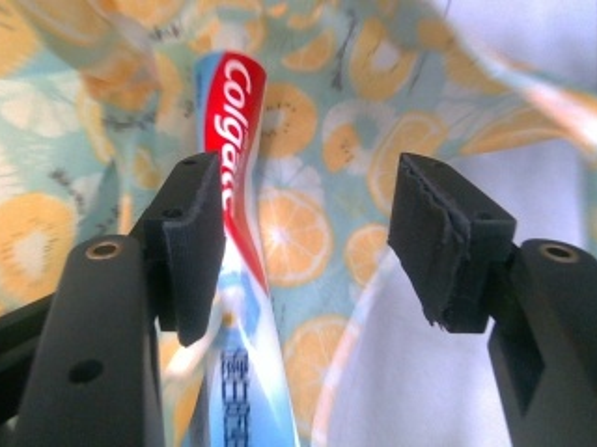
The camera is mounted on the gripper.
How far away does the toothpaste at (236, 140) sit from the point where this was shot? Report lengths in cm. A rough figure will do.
18 cm
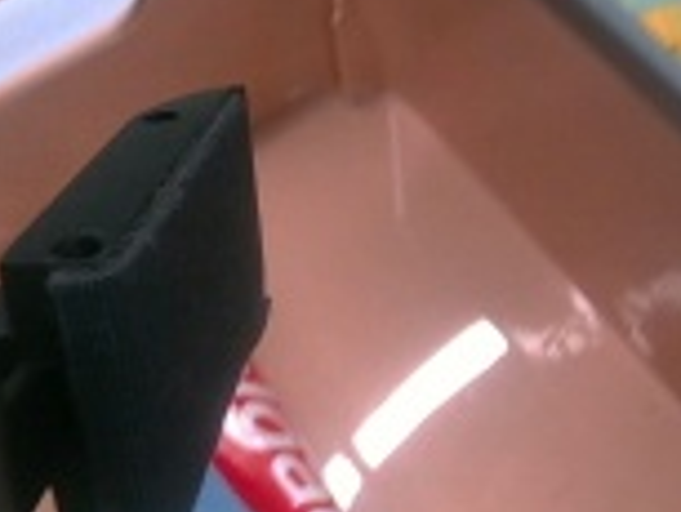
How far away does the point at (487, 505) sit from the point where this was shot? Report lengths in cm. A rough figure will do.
21 cm
